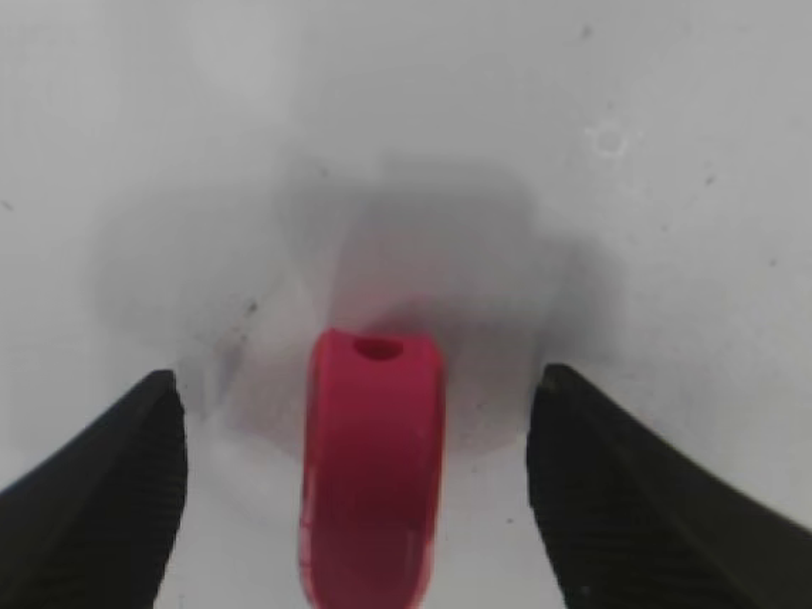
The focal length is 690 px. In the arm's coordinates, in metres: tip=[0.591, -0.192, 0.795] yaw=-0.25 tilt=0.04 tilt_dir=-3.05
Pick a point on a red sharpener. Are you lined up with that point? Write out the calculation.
Red sharpener: pixel (372, 467)
Where the gripper would land: (354, 389)
Offset right in the picture ≈ 0.003 m
Offset up in the picture ≈ 0.005 m, after correcting for the viewing angle (in raw pixels, the point is below the landing spot)
Picture right, in the arm's axes = (cos(yaw), sin(yaw)) = (cos(-0.25), sin(-0.25)) = (0.969, -0.247)
Picture up, in the arm's axes = (-sin(yaw), cos(yaw)) = (0.247, 0.969)
Move = offset right * picture right + offset up * picture up = 0.003 * (0.969, -0.247) + 0.005 * (0.247, 0.969) = (0.004, 0.004) m
Goal = tip + move = (0.591, -0.192) + (0.004, 0.004) = (0.595, -0.188) m
Length of the move = sqrt(0.004^2 + 0.004^2) = 0.006 m
Lined up (within 0.02 m)? 0.006 < 0.02, so yes
